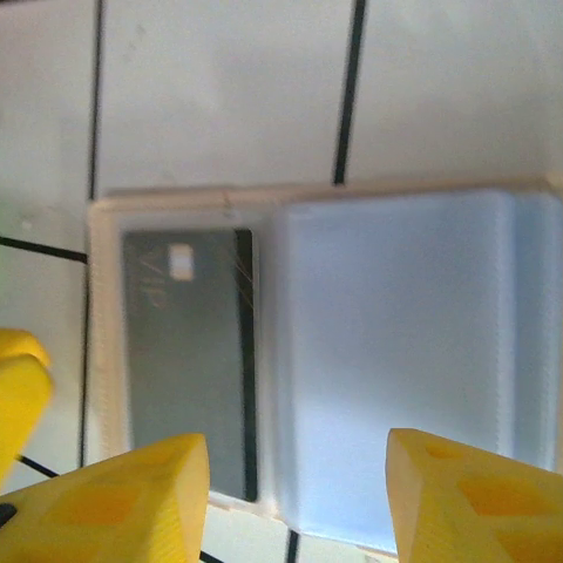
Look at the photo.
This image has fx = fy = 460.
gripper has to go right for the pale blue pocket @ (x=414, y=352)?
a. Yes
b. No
a. Yes
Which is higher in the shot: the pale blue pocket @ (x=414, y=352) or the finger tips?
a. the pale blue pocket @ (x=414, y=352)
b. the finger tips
a. the pale blue pocket @ (x=414, y=352)
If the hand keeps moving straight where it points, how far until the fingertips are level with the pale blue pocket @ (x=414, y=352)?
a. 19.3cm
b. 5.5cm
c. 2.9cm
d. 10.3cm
c. 2.9cm
